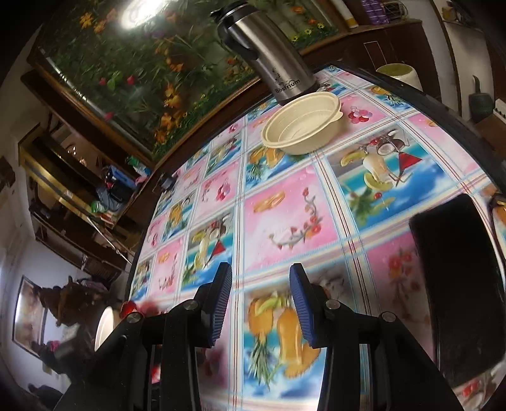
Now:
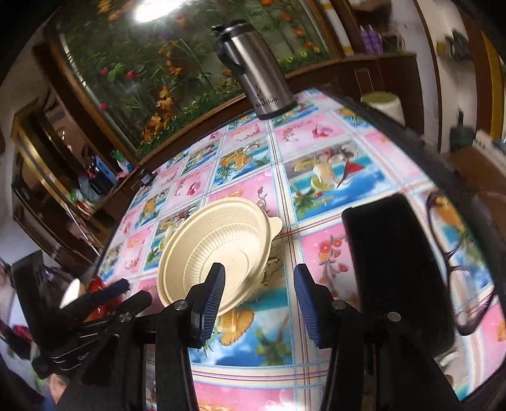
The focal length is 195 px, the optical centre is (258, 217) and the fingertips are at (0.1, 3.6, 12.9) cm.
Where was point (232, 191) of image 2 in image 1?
[271, 193]
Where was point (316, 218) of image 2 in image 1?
[380, 226]
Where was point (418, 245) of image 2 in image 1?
[487, 255]
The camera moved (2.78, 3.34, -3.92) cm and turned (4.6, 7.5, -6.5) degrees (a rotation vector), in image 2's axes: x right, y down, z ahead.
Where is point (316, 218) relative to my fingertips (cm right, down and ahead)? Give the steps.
Match in image 1: (380, 226)
Lens distortion: too large to triangulate
Depth by eye ≈ 21.3 cm
Right of the camera ≈ 6.6 cm
Down from the camera ≈ 0.1 cm
From the fingertips = (right, down, depth) - fingertips = (6.6, 0.1, 21.3) - (0.1, 3.6, 12.9) = (6.5, -3.5, 8.4) cm
If I closed now, would that point be between the fingertips? no
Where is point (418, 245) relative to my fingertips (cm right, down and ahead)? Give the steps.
Match in image 1: (487, 255)
Lens distortion: too large to triangulate
Depth by eye ≈ 12.8 cm
Right of the camera ≈ 14.2 cm
Down from the camera ≈ 2.5 cm
From the fingertips = (right, down, depth) - fingertips = (14.2, 2.5, 12.8) - (0.1, 3.6, 12.9) = (14.1, -1.1, -0.1) cm
If I closed now, would that point be between the fingertips? no
